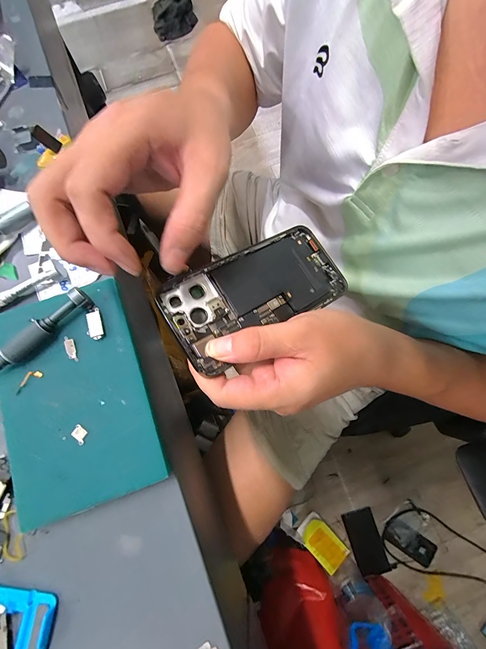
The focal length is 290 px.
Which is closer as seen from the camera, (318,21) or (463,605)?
(318,21)

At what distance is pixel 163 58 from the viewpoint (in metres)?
1.267

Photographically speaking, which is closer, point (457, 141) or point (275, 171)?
point (457, 141)

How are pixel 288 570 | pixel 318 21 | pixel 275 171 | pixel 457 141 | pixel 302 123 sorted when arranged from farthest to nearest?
pixel 275 171, pixel 288 570, pixel 302 123, pixel 318 21, pixel 457 141

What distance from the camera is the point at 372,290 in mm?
273

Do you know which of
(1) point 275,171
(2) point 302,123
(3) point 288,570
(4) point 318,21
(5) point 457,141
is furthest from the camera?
(1) point 275,171

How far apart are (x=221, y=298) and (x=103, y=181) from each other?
0.353 ft

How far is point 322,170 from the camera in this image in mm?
289

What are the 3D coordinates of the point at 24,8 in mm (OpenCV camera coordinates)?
(-260, -375, 348)

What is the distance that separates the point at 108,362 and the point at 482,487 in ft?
1.311

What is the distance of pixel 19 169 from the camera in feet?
0.959

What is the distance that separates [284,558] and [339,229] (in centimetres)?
82.2

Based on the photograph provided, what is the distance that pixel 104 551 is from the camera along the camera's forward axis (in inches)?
8.44

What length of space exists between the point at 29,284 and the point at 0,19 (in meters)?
0.348

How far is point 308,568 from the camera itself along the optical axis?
74.2cm

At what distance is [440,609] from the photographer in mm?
777

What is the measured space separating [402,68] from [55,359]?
317mm

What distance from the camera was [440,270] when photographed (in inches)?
8.53

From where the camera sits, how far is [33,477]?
8.32 inches

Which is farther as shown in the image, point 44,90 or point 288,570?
point 288,570

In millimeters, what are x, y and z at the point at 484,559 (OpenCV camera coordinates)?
(684, 665, 830)

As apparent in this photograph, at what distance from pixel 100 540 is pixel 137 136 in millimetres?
271

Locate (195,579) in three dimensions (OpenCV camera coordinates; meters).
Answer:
(-0.033, 0.180, 0.207)
